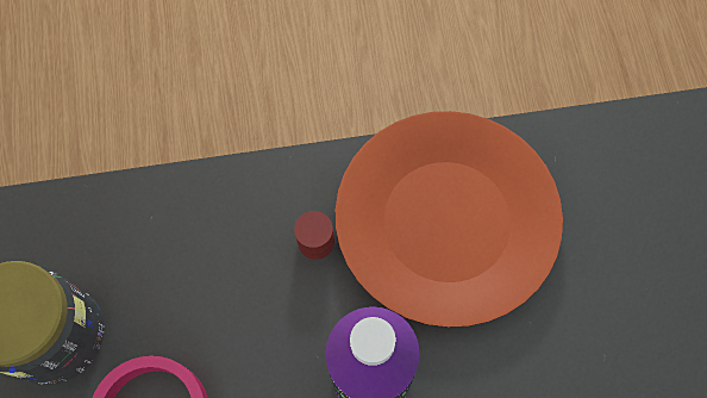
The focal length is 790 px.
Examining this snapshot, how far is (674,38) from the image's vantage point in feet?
5.254

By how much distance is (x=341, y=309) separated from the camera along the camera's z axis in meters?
0.706

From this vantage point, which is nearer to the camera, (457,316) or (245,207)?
(457,316)

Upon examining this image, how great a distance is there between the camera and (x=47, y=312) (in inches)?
24.04

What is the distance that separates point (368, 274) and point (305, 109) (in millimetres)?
904

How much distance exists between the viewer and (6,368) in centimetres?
61.4

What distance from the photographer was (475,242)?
720mm

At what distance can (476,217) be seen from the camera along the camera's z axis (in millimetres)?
729

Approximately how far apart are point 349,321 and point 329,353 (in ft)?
0.089

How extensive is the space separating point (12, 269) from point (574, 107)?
0.521 m

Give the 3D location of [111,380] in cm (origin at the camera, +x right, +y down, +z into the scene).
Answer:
(-20.1, 15.1, 66.5)

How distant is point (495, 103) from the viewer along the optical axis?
1558mm

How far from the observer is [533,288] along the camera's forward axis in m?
0.685

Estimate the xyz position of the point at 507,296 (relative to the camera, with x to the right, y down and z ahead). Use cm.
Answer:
(13.5, 8.5, 68.8)

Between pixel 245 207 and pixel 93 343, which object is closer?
pixel 93 343

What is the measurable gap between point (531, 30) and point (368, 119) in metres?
0.388

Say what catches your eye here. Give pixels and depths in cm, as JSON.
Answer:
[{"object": "bottle", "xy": [371, 360], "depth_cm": 51.4}, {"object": "cylinder", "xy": [314, 235], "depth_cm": 69.1}, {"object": "jar", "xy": [29, 323], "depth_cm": 60.8}]
